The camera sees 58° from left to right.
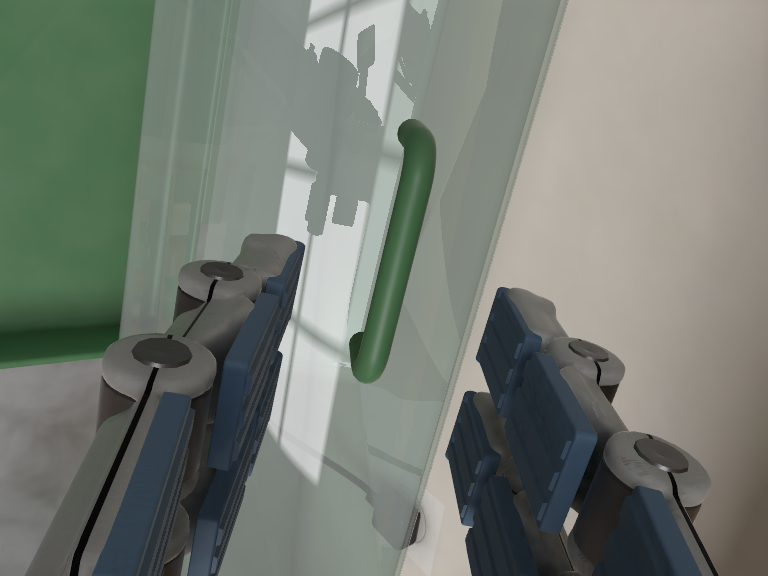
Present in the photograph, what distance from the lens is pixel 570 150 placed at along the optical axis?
0.402m

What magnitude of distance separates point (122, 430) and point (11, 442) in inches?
20.11

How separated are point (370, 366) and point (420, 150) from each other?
0.234 feet

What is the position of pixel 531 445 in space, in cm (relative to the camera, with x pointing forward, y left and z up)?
(11.7, -2.5, -2.7)

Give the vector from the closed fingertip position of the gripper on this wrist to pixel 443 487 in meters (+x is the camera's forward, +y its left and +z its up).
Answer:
(0.399, -0.048, -0.136)

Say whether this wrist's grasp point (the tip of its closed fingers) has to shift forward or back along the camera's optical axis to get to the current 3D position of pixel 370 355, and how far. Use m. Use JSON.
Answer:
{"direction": "forward", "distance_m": 0.076}

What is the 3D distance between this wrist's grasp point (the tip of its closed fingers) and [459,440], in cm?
2.8

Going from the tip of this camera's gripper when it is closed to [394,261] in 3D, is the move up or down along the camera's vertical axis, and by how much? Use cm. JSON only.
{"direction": "up", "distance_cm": 3.1}

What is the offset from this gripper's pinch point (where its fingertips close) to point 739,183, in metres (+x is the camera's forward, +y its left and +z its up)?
(0.183, -0.171, 0.073)

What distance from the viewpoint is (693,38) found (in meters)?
0.336

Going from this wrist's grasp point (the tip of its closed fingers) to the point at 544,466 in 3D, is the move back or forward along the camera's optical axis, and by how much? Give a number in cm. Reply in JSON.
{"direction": "back", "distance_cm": 3.7}

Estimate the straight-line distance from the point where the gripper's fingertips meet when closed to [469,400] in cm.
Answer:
2.8

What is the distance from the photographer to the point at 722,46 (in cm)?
32.6

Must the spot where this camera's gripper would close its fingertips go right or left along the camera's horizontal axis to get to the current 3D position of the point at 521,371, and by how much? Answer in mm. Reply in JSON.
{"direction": "right", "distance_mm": 28}

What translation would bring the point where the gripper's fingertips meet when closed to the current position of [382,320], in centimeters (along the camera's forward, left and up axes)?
(7.2, 0.0, 1.3)

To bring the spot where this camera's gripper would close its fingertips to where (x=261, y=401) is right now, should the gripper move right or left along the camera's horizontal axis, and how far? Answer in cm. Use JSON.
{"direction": "left", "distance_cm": 2.4}

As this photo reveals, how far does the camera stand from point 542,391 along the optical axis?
0.118m

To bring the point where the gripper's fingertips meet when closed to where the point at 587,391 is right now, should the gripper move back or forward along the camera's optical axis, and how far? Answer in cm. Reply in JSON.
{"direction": "back", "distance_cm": 3.1}

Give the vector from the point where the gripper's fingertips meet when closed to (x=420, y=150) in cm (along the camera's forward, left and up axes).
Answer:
(5.8, -1.2, 6.4)

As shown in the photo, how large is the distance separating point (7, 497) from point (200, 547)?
51.2 cm
